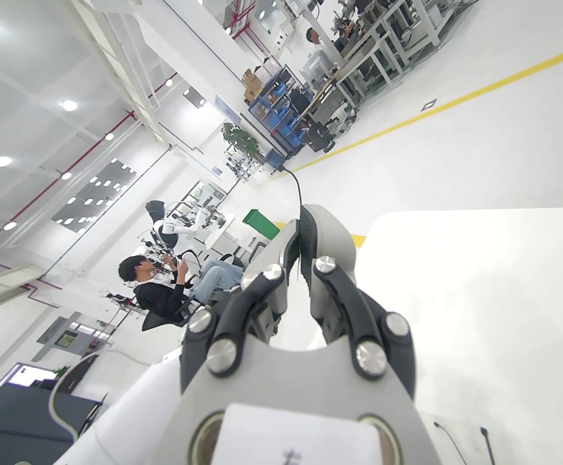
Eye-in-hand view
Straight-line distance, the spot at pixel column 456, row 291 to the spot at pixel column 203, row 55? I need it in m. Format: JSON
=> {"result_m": 5.29}
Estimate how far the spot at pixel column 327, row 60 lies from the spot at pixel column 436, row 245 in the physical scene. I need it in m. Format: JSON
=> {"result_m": 4.35}
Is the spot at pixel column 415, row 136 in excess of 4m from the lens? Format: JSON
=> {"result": false}
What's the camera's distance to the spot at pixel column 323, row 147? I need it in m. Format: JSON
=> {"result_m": 3.63}
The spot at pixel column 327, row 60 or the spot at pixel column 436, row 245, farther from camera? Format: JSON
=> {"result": "spot at pixel column 327, row 60"}
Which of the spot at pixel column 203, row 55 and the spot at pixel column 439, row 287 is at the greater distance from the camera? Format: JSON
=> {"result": "spot at pixel column 203, row 55"}
